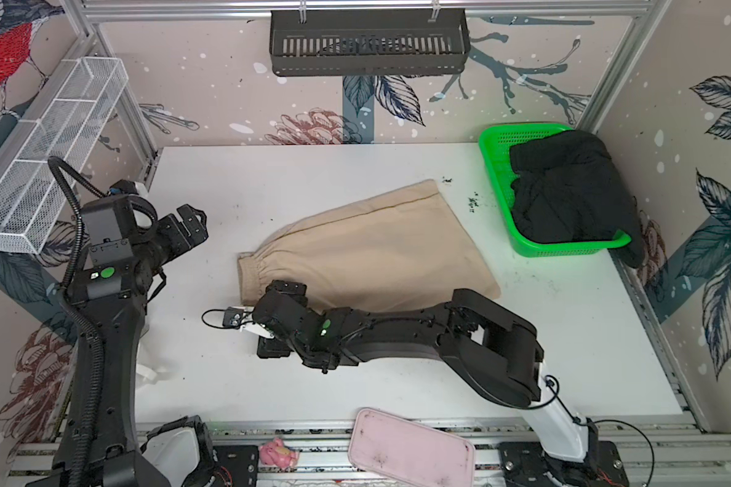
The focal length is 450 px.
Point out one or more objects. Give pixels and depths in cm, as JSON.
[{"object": "black hanging wire basket", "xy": [322, 42], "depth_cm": 95.3}, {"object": "horizontal aluminium frame bar", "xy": [281, 8], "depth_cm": 92.7}]
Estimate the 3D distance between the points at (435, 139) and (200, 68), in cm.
64.5
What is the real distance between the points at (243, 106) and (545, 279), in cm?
83.6
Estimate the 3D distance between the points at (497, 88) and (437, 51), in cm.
27.9
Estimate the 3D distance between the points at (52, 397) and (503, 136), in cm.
114.9
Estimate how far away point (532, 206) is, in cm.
102.8
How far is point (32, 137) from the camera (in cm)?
76.3
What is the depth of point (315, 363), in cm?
65.7
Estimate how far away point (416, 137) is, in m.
1.244
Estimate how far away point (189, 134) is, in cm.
122.7
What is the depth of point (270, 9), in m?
0.927
